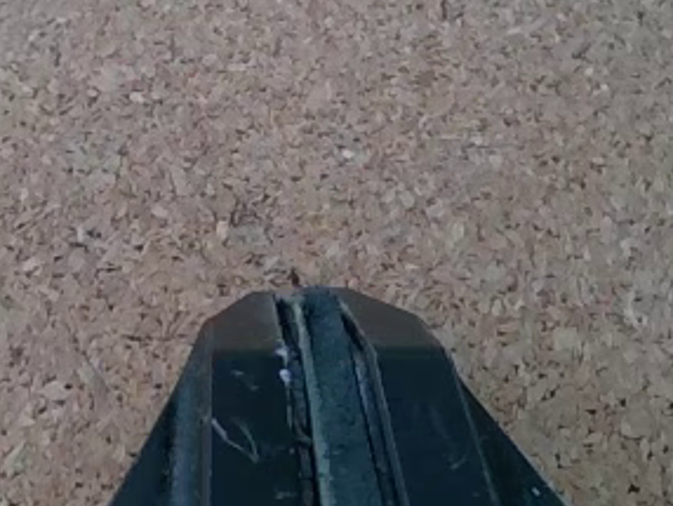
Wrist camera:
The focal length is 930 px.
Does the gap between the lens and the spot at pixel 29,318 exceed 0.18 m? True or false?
False
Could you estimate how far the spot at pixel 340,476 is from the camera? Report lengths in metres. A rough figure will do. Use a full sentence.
Measured from the camera, the spot at pixel 340,476 is 0.07 m away.
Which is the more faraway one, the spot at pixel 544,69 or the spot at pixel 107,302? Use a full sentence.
Of the pair the spot at pixel 544,69 and the spot at pixel 107,302, the one farther out is the spot at pixel 544,69.
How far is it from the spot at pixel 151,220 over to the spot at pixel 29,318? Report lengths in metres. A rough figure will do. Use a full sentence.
The spot at pixel 151,220 and the spot at pixel 29,318 sit about 0.02 m from each other.
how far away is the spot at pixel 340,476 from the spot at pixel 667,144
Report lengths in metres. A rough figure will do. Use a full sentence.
The vector from the spot at pixel 667,144 to the spot at pixel 340,476 has a length of 0.08 m.
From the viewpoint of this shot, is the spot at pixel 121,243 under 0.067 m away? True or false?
False
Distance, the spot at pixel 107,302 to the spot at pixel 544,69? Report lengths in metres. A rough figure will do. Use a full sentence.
distance from the spot at pixel 107,302 to the spot at pixel 544,69 is roughly 0.07 m
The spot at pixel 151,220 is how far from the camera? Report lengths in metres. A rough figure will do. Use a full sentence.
In camera coordinates, the spot at pixel 151,220 has a depth of 0.12 m.
